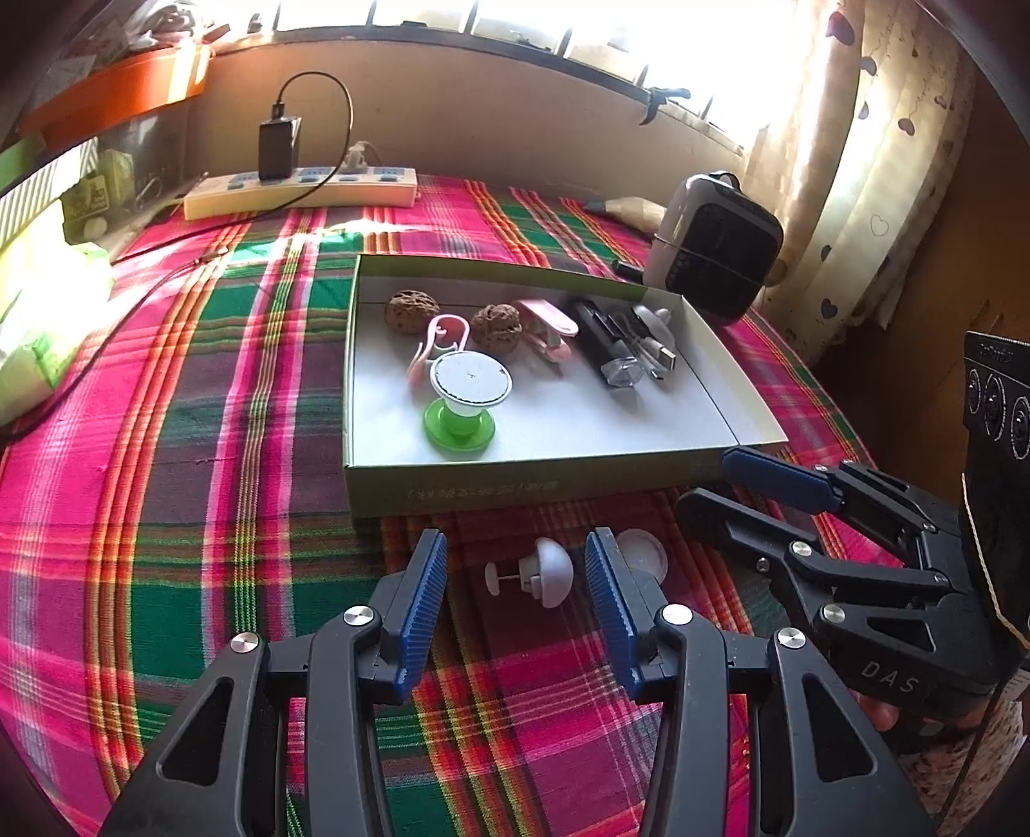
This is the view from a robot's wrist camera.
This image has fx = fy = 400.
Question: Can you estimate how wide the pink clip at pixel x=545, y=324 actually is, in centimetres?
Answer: roughly 2.7 centimetres

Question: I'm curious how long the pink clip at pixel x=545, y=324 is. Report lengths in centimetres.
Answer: roughly 4.6 centimetres

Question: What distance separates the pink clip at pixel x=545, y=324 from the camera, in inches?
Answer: roughly 9.0 inches

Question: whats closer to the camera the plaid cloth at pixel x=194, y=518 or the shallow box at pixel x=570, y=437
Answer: the plaid cloth

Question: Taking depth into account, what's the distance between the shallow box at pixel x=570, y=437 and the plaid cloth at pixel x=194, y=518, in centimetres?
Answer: roughly 18.1 centimetres

